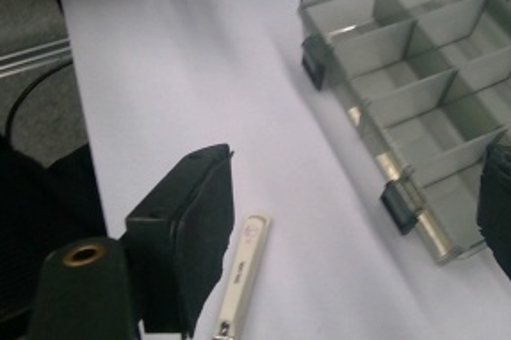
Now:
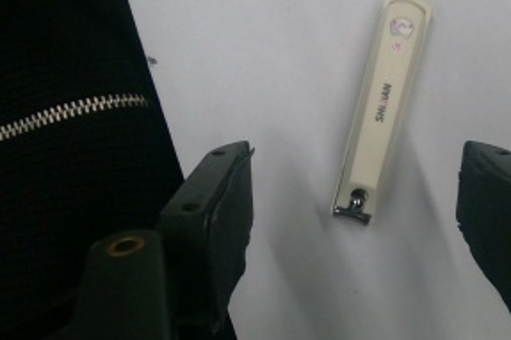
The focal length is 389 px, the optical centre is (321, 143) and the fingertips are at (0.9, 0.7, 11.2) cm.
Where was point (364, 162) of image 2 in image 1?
[227, 306]
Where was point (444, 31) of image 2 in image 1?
[279, 227]
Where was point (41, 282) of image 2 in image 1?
out of view
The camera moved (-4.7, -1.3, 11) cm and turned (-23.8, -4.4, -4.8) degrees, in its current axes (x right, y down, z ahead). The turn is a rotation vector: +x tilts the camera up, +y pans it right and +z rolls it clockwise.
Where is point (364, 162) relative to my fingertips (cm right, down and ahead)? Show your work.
Same point in image 1: (227, 306)
Lens distortion: small
Without the rotation = (227, 306) rotated by (23.8, 4.4, 4.8) degrees = (259, 128)
Parallax in x = 259 − 364 = -105 px
Pixels from centre = 259 − 321 = -62 px
Depth = (focal length × move right − pixels from centre × move ahead) ÷ parallax = (389 × (-4.7) − (-62) × 11) ÷ (-105) = (-1828.3 − (-682)) ÷ (-105) = -1146.3 ÷ (-105) = 10.9 cm
Right of the camera = (x − centre x) × depth ÷ focal length = (364 − 321) × 10.9 ÷ 389 = 1.2 cm
Down from the camera = (y − centre y) × depth ÷ focal length = (162 − 143) × 10.9 ÷ 389 = 0.5 cm
Offset = (right, down, depth) − fingertips = (1.2, 0.5, 10.9) − (0.9, 0.7, 11.2) = (0.3, -0.2, -0.3) cm
Is that point where the fingertips would close? yes
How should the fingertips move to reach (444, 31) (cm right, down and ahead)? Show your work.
Same point in image 1: (279, 227)
Lens distortion: small
Without the rotation = (279, 227) rotated by (23.8, 4.4, 4.8) degrees = (309, 61)
Parallax in x = 309 − 444 = -135 px
Pixels from centre = 309 − 321 = -12 px
Depth = (focal length × move right − pixels from centre × move ahead) ÷ parallax = (389 × (-4.7) − (-12) × 11) ÷ (-135) = (-1828.3 − (-132)) ÷ (-135) = -1696.3 ÷ (-135) = 12.6 cm
Right of the camera = (x − centre x) × depth ÷ focal length = (444 − 321) × 12.6 ÷ 389 = 4.0 cm
Down from the camera = (y − centre y) × depth ÷ focal length = (31 − 143) × 12.6 ÷ 389 = -3.6 cm
Offset = (right, down, depth) − fingertips = (4.0, -3.6, 12.6) − (0.9, 0.7, 11.2) = (3.1, -4.3, 1.4) cm
Is that point where the fingertips would close? no
